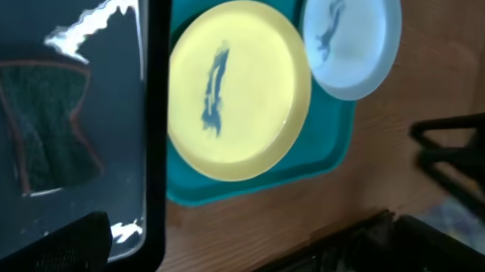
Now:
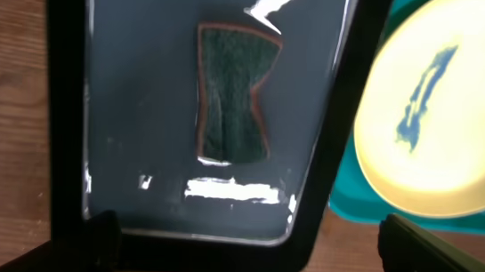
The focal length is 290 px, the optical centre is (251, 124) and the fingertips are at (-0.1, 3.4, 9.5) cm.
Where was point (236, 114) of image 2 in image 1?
[57, 140]
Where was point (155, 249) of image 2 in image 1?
out of view
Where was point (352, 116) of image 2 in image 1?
[165, 116]
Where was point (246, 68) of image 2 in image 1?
[56, 98]
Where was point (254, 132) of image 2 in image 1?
[82, 153]
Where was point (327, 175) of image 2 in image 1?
[160, 174]
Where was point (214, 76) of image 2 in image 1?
[23, 110]
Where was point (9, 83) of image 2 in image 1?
out of view
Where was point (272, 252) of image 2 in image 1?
[133, 259]
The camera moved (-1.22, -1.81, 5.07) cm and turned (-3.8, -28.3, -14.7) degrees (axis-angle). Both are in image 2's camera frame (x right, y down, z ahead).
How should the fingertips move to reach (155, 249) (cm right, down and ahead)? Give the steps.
Match in image 1: out of view, so can't triangulate
Depth by eye ≈ 23.8 cm
Right of the camera = (x - centre x) × depth / focal length = (155 - 251) × 23.8 / 290 = -7.9 cm
Down from the camera = (y - centre y) × depth / focal length = (249 - 124) × 23.8 / 290 = 10.3 cm
From the fingertips = (right, down, depth) - fingertips = (-7.9, 10.3, 23.8) - (-0.1, 3.4, 9.5) = (-7.8, 6.9, 14.3) cm
Between the fingers? no
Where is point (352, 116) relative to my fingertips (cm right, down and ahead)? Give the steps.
Match in image 1: (165, 116)
Lens distortion: small
Without the rotation = (165, 116) rotated by (3.8, 28.3, 14.7) degrees = (317, 94)
Shift in x = 317 - 352 = -35 px
Pixels from centre = 317 - 251 = 66 px
Depth = (focal length × move right - pixels from centre × move ahead) / shift = (290 × (-1.22) - 66 × 5.07) / (-35) = (-353.8 - 334.62) / (-35) = -688.42 / (-35) = 19.7 cm
Right of the camera = (x - centre x) × depth / focal length = (352 - 251) × 19.7 / 290 = 6.9 cm
Down from the camera = (y - centre y) × depth / focal length = (116 - 124) × 19.7 / 290 = -0.5 cm
From the fingertips = (right, down, depth) - fingertips = (6.9, -0.5, 19.7) - (-0.1, 3.4, 9.5) = (7.0, -3.9, 10.2) cm
Between the fingers? no
